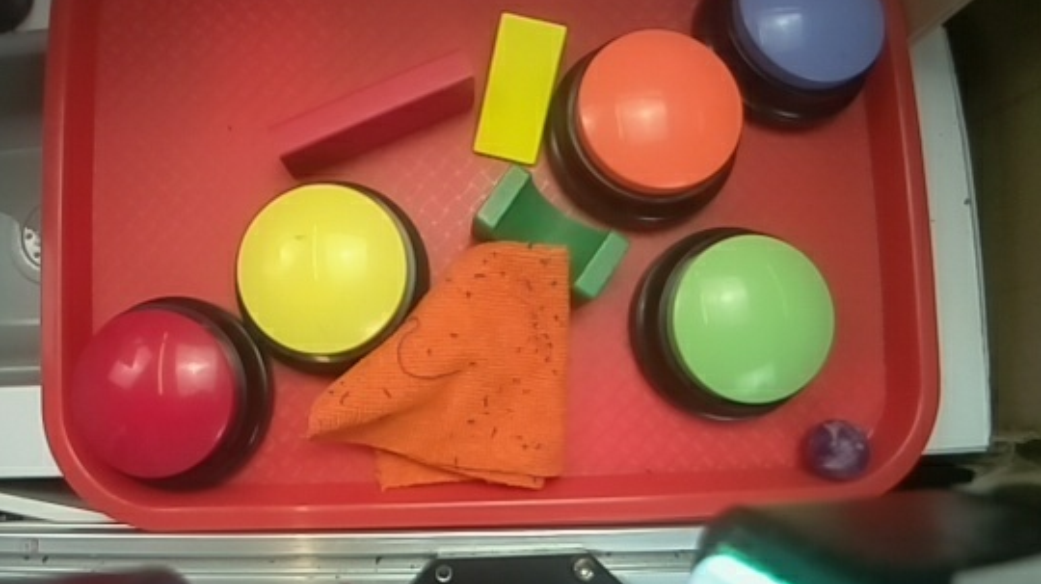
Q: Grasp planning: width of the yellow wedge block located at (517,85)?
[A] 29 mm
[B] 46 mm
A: A
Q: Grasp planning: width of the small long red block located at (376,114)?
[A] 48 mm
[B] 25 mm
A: B
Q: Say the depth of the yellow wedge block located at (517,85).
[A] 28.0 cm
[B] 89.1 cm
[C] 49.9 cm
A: A
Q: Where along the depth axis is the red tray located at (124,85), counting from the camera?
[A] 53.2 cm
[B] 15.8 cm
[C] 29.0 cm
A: C
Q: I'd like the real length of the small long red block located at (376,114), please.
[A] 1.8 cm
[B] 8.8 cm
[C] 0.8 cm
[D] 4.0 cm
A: B
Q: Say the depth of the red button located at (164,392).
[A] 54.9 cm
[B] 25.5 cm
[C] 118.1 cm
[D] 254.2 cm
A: B
